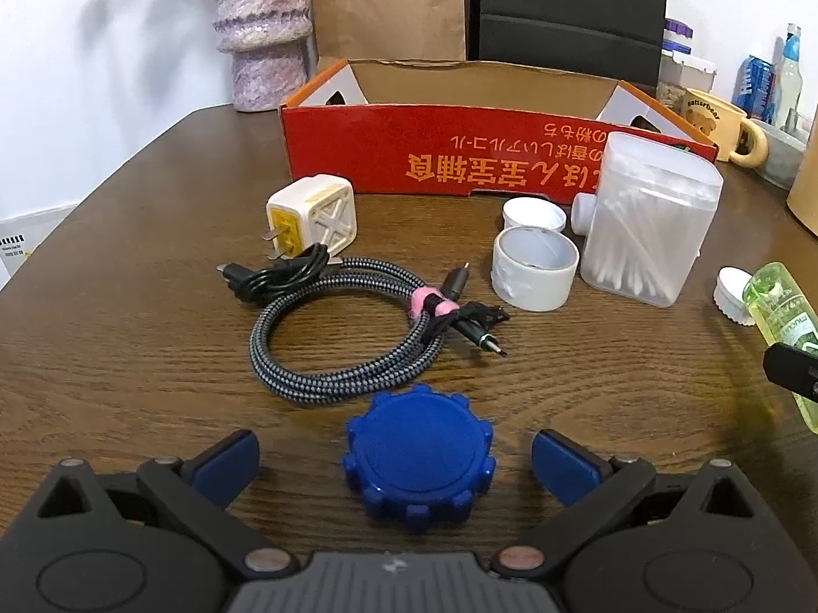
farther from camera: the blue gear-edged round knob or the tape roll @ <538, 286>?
the tape roll
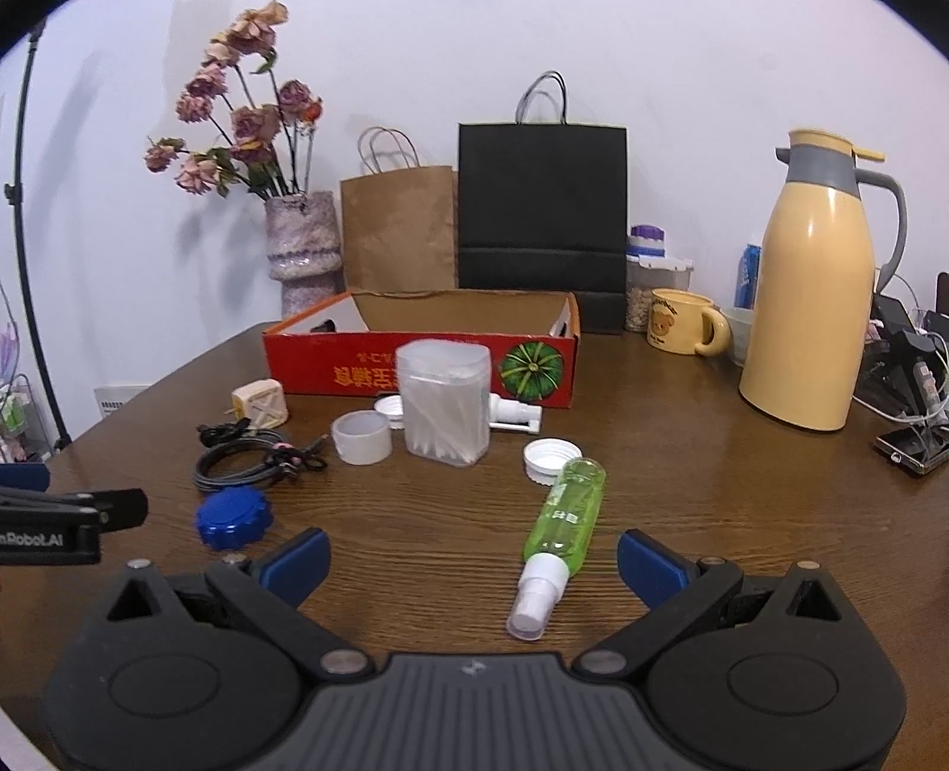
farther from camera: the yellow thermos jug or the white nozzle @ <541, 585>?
the yellow thermos jug
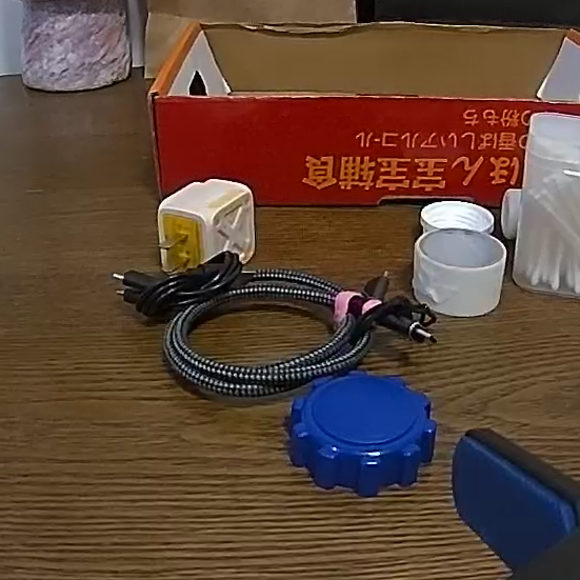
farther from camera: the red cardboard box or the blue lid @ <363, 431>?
the red cardboard box
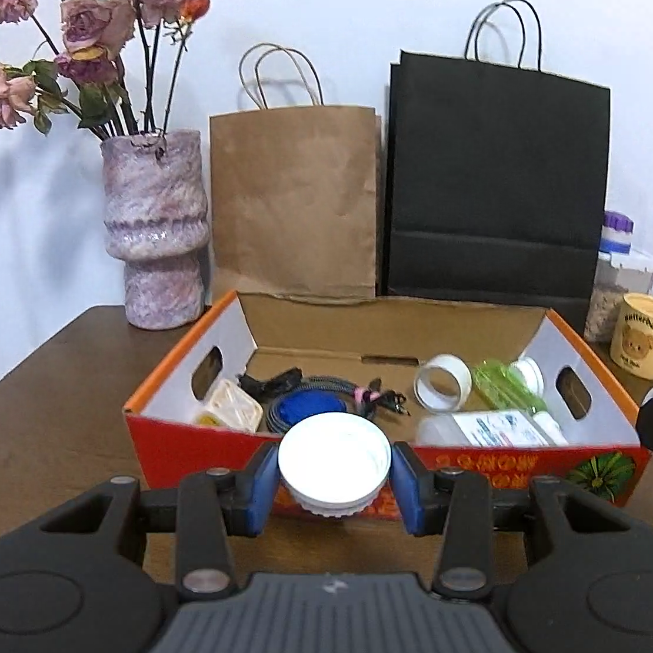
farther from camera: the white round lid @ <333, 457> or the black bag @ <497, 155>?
the black bag
